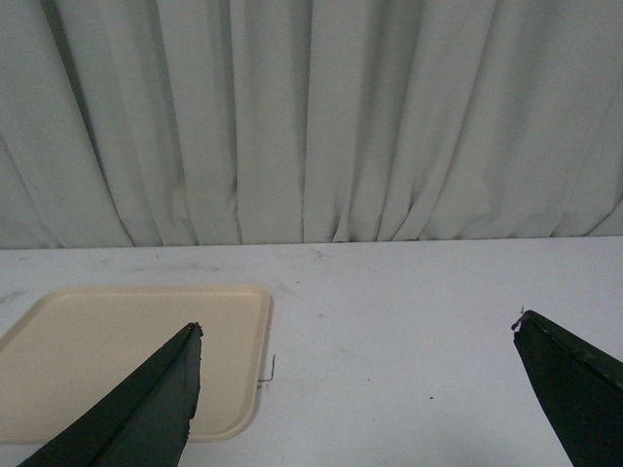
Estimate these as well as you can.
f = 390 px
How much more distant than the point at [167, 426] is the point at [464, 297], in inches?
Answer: 17.4 inches
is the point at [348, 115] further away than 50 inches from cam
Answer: no
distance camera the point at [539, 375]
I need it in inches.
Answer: 3.6 inches
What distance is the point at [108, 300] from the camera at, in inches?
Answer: 20.4 inches
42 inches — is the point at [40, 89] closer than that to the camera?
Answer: yes
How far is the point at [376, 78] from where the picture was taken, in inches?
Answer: 19.3 inches
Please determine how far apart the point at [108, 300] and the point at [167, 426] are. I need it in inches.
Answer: 19.8 inches
